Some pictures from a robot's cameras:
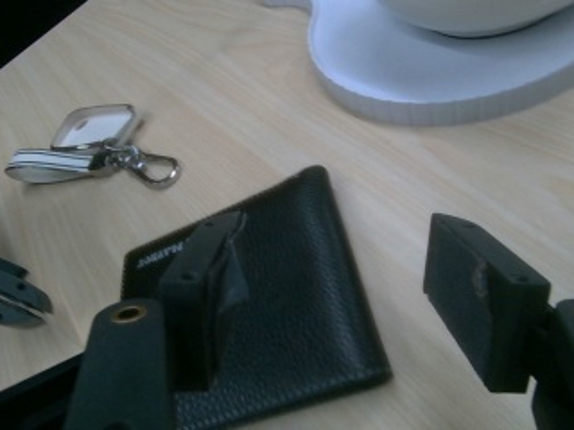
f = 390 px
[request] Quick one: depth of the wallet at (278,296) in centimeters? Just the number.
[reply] 15.3
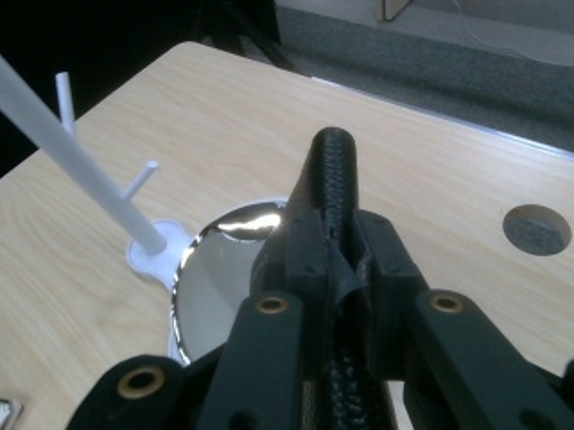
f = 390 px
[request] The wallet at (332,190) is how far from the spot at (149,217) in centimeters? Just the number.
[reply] 30.5
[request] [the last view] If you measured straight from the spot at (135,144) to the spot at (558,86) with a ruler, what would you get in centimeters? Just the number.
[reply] 136.0
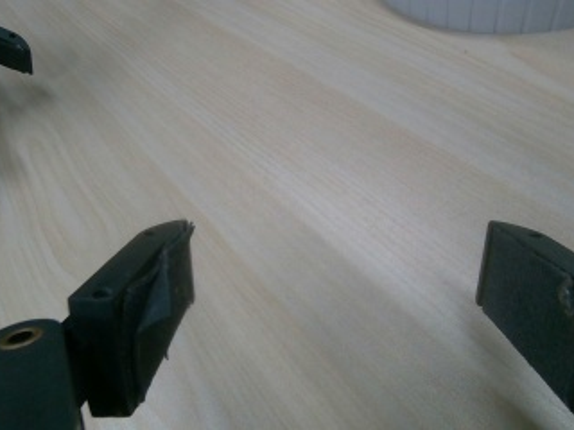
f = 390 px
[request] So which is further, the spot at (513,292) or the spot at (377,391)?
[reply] spot at (377,391)
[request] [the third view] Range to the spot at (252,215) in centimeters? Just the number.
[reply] 15.6
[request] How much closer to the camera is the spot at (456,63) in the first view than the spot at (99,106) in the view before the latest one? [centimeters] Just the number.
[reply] 34.9
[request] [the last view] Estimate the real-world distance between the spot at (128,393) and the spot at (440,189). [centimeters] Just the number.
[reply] 11.4
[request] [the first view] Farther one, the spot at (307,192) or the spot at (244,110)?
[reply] spot at (244,110)
